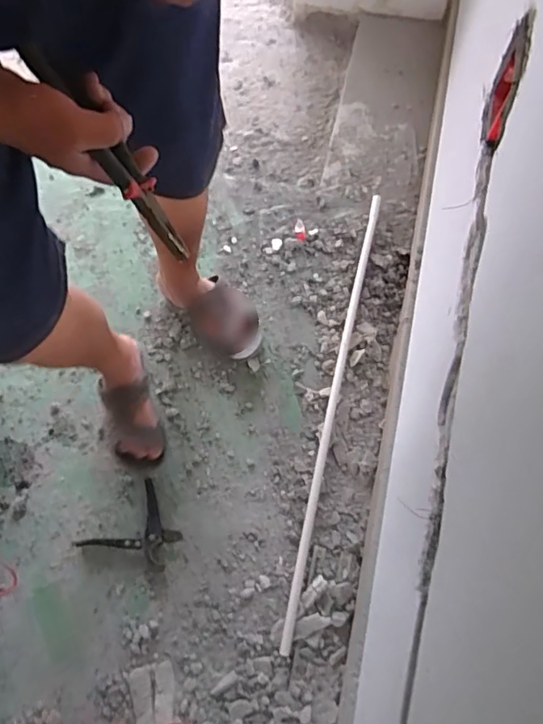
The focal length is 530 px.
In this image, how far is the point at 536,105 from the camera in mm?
561

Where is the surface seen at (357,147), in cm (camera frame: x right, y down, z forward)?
(21.0, -52.4, 130.5)

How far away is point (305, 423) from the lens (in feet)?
3.358

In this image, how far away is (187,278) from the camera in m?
1.010

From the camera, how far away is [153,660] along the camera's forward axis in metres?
0.871

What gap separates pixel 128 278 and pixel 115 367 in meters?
0.323

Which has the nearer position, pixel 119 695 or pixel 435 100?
pixel 119 695

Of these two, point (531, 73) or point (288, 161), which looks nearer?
point (531, 73)

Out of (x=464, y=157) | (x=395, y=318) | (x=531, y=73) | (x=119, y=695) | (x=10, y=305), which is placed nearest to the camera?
(x=10, y=305)

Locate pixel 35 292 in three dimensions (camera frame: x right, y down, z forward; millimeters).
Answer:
(-232, -69, 527)

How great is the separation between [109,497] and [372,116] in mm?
1083

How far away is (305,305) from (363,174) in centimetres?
38.1

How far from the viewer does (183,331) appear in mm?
1105

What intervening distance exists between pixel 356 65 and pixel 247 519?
119.7 centimetres

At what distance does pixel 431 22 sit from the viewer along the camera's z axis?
4.655ft

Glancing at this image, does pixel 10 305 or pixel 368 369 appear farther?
pixel 368 369

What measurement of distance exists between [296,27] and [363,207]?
706mm

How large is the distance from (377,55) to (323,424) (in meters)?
1.043

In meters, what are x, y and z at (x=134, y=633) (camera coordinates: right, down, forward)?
(-0.228, 0.453, 0.890)

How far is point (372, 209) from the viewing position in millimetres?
1204

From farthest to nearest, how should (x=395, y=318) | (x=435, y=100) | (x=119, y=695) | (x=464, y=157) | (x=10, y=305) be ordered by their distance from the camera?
(x=435, y=100)
(x=395, y=318)
(x=464, y=157)
(x=119, y=695)
(x=10, y=305)

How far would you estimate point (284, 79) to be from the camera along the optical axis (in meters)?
1.493

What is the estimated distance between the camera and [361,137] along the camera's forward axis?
1.310 m
